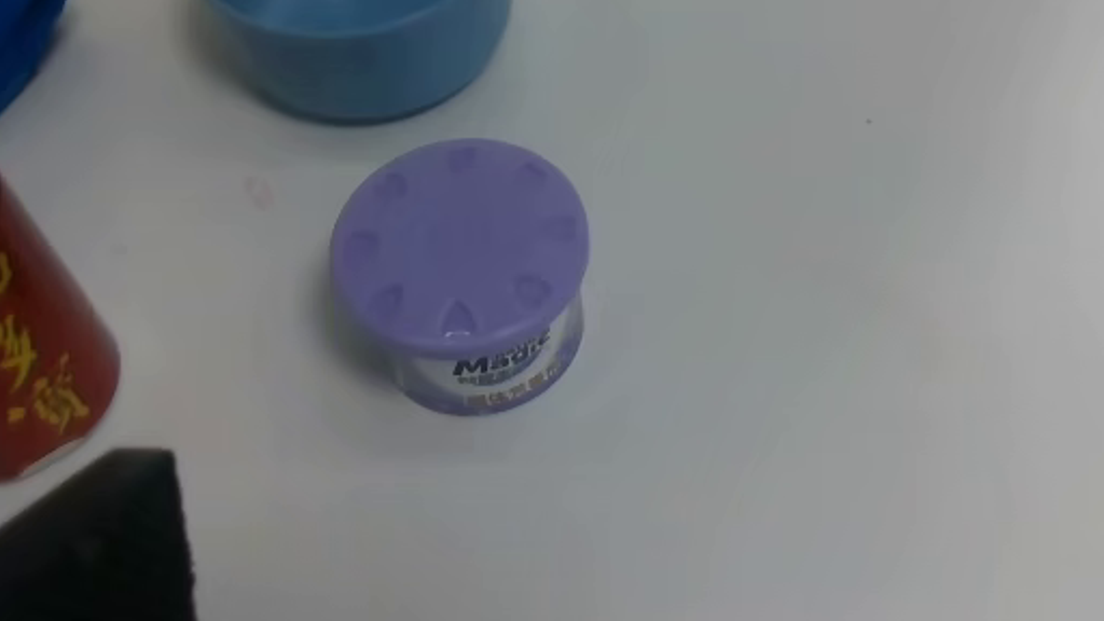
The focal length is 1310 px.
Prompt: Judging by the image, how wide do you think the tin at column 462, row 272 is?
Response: 0.074 metres

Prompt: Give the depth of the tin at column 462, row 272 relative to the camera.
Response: 0.384 metres

